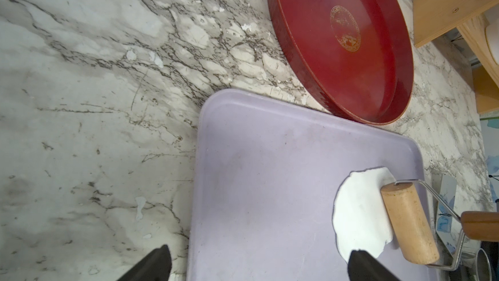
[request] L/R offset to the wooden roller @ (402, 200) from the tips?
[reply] 7.4 inches right
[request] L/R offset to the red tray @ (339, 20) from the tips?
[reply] 4.9 inches right
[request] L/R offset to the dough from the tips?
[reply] 5.3 inches right
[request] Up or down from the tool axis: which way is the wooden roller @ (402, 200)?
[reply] down
